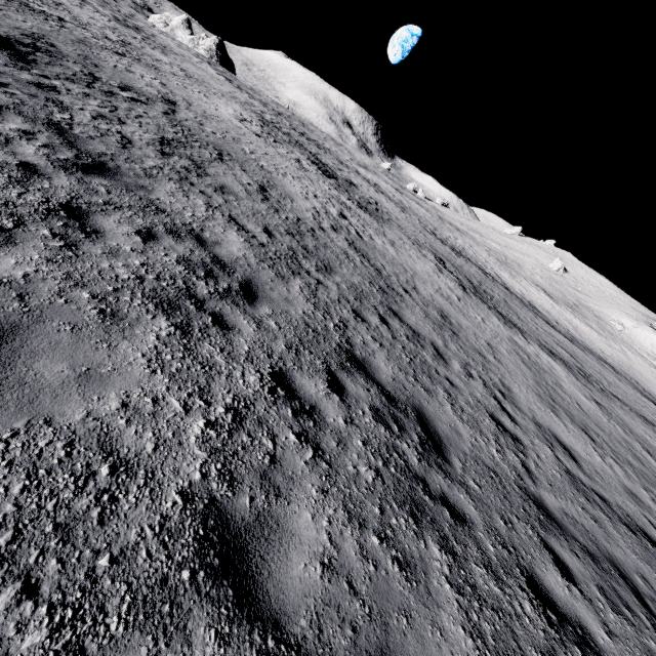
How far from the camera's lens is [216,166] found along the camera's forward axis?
11.8 meters

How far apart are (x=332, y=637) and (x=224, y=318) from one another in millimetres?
3846

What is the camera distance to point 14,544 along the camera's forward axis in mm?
1898

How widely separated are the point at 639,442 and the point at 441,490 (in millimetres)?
15250

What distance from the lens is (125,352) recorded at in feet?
11.3

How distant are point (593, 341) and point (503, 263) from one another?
1830cm

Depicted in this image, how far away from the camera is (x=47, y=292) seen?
349 cm

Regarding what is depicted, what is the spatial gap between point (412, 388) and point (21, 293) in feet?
20.0

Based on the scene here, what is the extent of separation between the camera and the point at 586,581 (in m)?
4.74

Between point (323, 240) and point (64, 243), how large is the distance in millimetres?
8511

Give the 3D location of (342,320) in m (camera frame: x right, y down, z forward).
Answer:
(0.34, -0.17, 7.46)

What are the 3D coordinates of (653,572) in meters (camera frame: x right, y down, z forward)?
(6.12, 4.59, 6.16)

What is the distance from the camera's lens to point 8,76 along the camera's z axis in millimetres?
8016

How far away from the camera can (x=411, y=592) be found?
304 cm

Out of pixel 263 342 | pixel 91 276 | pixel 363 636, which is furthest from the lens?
pixel 263 342

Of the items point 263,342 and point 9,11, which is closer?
point 263,342

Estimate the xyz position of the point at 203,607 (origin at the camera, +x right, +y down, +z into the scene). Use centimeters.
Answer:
(-81, 182, 213)

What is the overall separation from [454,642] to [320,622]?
139 centimetres

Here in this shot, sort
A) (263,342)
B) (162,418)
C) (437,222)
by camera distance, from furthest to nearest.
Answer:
(437,222) > (263,342) > (162,418)

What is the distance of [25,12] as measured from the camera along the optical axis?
14164 millimetres

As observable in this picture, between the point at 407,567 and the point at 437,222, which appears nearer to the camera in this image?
the point at 407,567

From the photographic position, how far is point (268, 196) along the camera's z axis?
1242 centimetres

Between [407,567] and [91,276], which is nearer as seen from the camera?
[407,567]
